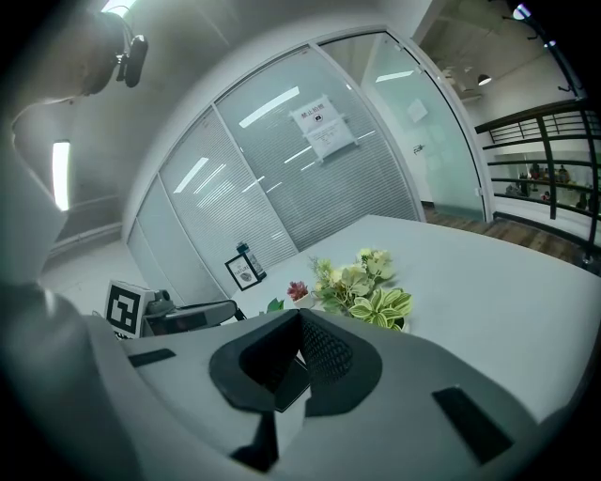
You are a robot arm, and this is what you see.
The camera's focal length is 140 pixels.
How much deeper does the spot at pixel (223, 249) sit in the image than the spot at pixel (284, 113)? 45.3 centimeters
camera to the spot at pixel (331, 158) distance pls 99.0 centimeters
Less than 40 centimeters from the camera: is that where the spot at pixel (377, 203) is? No
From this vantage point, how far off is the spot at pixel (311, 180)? 106.5 centimeters
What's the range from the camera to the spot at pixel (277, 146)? 102.1 centimeters
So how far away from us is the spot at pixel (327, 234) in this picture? 116.7 centimeters
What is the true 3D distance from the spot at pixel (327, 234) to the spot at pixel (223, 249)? 105.7 centimeters
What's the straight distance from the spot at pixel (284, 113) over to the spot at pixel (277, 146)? 29.7 centimeters
